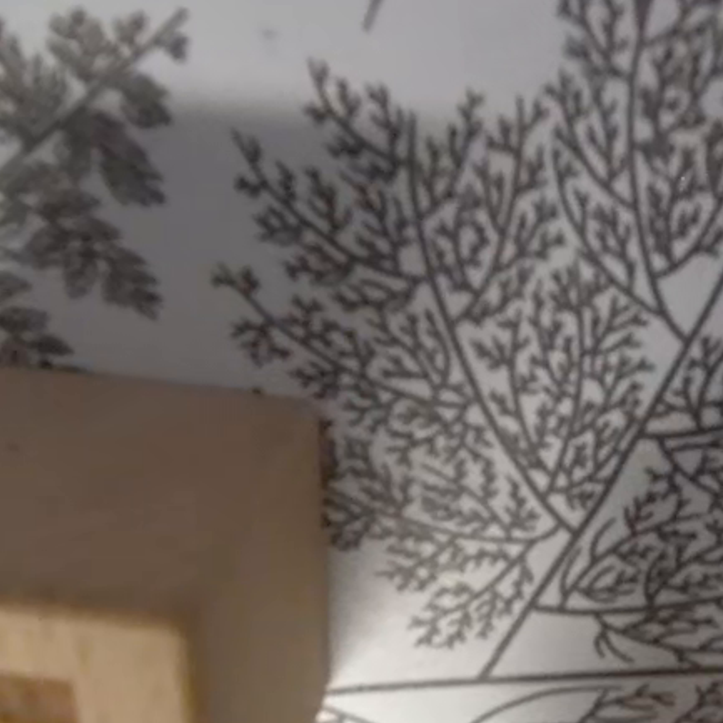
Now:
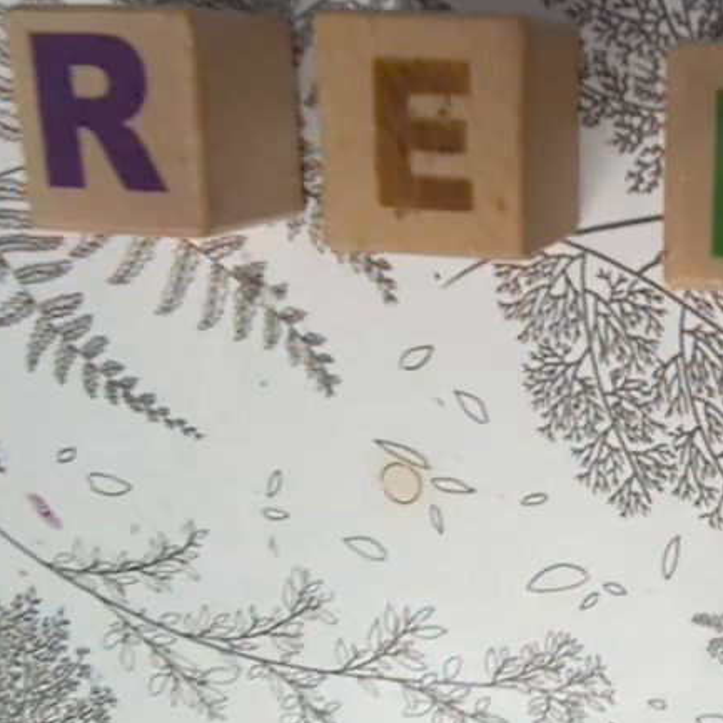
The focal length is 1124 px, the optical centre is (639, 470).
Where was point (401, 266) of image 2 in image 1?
hidden
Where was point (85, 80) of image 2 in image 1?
out of view
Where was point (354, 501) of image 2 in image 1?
out of view
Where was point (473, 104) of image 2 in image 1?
out of view
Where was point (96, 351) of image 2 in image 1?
out of view
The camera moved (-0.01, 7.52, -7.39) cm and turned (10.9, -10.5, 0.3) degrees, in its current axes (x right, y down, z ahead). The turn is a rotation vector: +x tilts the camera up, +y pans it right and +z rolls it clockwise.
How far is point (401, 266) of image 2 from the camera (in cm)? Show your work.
In image 1: hidden, so can't triangulate
Depth: about 18.6 cm
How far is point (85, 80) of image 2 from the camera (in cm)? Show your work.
In image 1: out of view, so can't triangulate
Depth: about 15.6 cm
